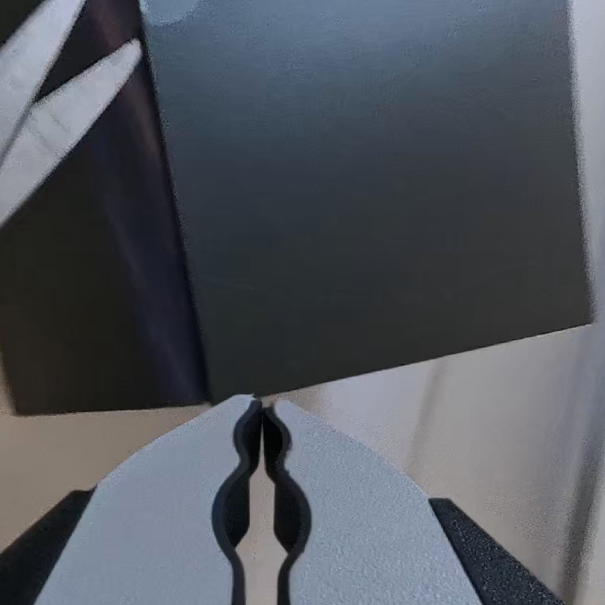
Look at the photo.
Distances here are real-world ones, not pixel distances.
Prompt: How far is it from point (479, 368) over to point (468, 294)? Tell me briefly.
Response: 334 millimetres or so.

Prompt: How far is it from point (445, 192) over to point (234, 376)? Tell me briefly.
Response: 134 millimetres or so.

Prompt: How far is it from point (409, 443) over to point (431, 477)? Tell me briefly.
Response: 41 millimetres or so.

